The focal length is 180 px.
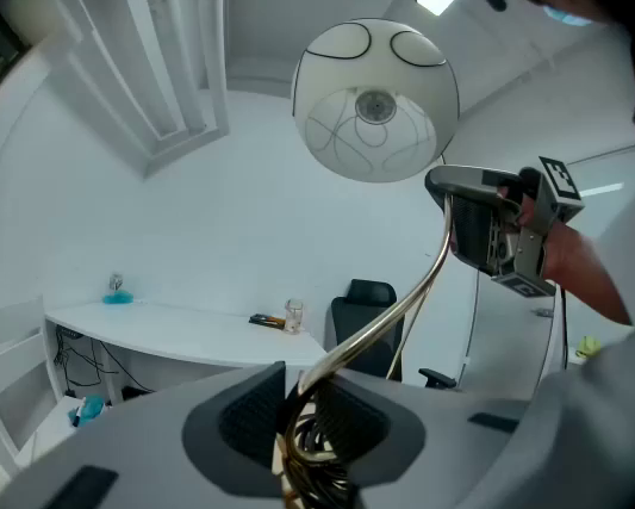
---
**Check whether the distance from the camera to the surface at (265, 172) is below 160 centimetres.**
yep

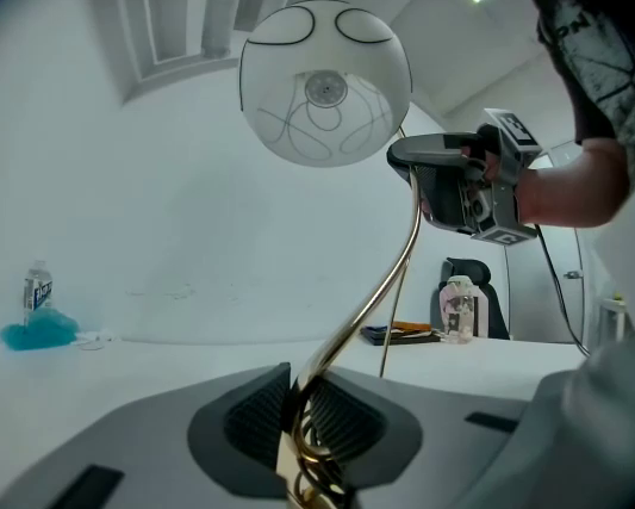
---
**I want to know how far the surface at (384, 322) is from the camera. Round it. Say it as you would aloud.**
sixty-two centimetres

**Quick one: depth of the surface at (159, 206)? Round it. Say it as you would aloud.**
thirty-seven centimetres

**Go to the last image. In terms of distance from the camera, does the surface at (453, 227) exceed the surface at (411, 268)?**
nope

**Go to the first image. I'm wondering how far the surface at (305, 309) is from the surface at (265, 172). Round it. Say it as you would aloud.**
ninety-four centimetres

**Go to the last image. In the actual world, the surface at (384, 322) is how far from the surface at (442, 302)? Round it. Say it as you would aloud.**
twenty-three centimetres

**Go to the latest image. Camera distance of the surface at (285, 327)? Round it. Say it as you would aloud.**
forty-six centimetres

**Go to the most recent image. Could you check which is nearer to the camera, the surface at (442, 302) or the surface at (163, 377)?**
the surface at (163, 377)

